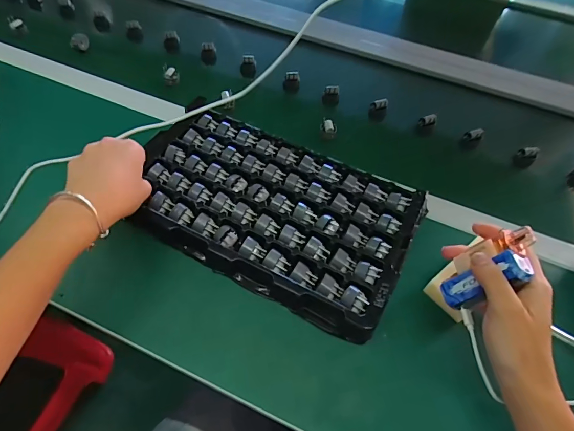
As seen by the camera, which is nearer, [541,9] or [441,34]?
[441,34]

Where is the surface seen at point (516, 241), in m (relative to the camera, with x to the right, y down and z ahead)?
(0.206, 0.024, 0.328)

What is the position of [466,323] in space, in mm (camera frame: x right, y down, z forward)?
(169, 102, 346)

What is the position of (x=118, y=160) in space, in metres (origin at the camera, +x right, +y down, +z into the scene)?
(-0.170, -0.056, 0.372)

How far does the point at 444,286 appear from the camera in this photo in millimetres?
367

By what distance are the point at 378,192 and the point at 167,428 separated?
435 mm

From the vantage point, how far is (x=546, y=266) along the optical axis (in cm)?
46.8

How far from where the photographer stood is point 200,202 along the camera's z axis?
1.480ft

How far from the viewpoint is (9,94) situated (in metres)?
0.586

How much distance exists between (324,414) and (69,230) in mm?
288

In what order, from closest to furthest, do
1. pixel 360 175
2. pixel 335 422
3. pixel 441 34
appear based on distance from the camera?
pixel 335 422 < pixel 360 175 < pixel 441 34

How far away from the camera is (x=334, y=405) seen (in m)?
0.358

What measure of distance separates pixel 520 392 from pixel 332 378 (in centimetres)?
16.1

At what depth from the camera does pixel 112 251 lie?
1.429ft

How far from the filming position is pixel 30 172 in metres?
0.426

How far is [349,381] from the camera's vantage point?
1.224ft

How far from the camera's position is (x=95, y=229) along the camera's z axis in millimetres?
333

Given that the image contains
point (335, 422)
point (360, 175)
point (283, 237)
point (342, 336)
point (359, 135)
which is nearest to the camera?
point (335, 422)

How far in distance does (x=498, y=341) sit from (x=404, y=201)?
0.208 m

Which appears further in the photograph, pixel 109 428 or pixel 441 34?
pixel 441 34

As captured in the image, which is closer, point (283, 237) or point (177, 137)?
point (283, 237)

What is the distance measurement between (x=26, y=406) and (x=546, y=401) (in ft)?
3.223

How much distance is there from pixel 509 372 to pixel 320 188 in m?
0.278
